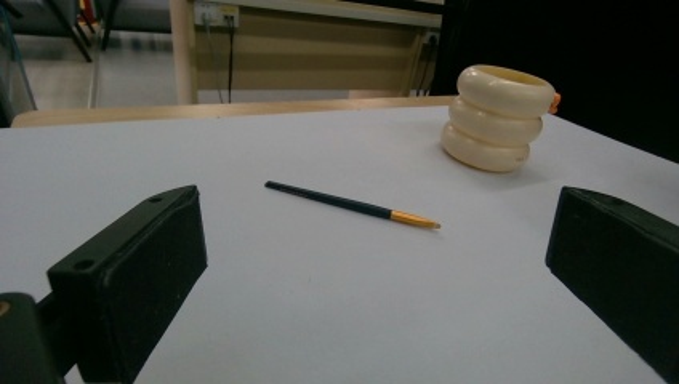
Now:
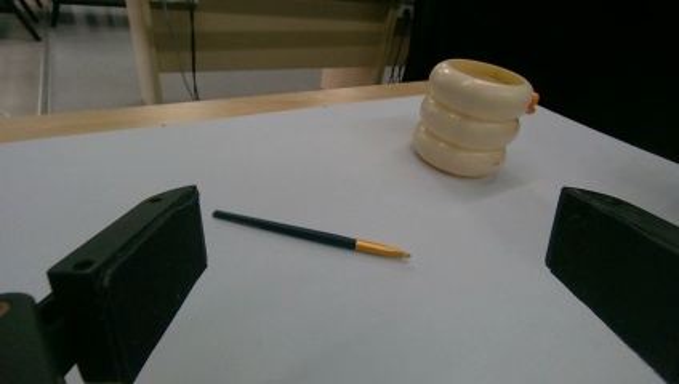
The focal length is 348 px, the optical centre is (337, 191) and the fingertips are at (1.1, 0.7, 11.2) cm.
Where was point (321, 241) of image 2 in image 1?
[360, 211]
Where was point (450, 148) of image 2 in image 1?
[477, 143]
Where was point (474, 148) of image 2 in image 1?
[499, 143]
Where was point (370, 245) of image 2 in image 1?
[404, 215]
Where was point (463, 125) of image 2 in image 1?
[489, 122]
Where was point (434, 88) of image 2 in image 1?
[462, 89]
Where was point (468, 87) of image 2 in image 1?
[494, 86]
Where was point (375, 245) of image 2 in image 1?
[408, 215]
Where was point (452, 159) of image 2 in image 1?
[478, 154]
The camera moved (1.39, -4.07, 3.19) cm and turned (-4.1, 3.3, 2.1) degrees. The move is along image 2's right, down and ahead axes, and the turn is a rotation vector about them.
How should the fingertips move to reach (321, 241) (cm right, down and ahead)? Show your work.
In image 1: (360, 211)
Lens distortion: small
Without the rotation = (360, 211) rotated by (4.1, -3.3, -2.1) degrees = (340, 186)
Disparity in y = 186 − 241 = -55 px
Pixels from centre = 186 − 191 = -5 px
Depth = (focal length × move down − pixels from centre × move ahead) ÷ disparity = (348 × (-4.07) − (-5) × 3.19) ÷ (-55) = (-1416.36 − (-15.95)) ÷ (-55) = -1400.41 ÷ (-55) = 25.5 cm
Right of the camera = (x − centre x) × depth ÷ focal length = (321 − 337) × 25.5 ÷ 348 = -1.2 cm
Down from the camera = (y − centre y) × depth ÷ focal length = (241 − 191) × 25.5 ÷ 348 = 3.7 cm
From the fingertips = (right, down, depth) − fingertips = (-1.2, 3.7, 25.5) − (1.1, 0.7, 11.2) = (-2.3, 3.0, 14.3) cm
If I closed now, would that point be between the fingertips? no
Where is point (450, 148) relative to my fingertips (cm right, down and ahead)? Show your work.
In image 1: (477, 143)
Lens distortion: small
Without the rotation = (477, 143) rotated by (4.1, -3.3, -2.1) degrees = (454, 114)
Disparity in y = 114 − 148 = -34 px
Pixels from centre = 114 − 191 = -77 px
Depth = (focal length × move down − pixels from centre × move ahead) ÷ disparity = (348 × (-4.07) − (-77) × 3.19) ÷ (-34) = (-1416.36 − (-245.63)) ÷ (-34) = -1170.73 ÷ (-34) = 34.4 cm
Right of the camera = (x − centre x) × depth ÷ focal length = (450 − 337) × 34.4 ÷ 348 = 11.2 cm
Down from the camera = (y − centre y) × depth ÷ focal length = (148 − 191) × 34.4 ÷ 348 = -4.3 cm
From the fingertips = (right, down, depth) − fingertips = (11.2, -4.3, 34.4) − (1.1, 0.7, 11.2) = (10.1, -5.0, 23.2) cm
If I closed now, would that point be between the fingertips? no
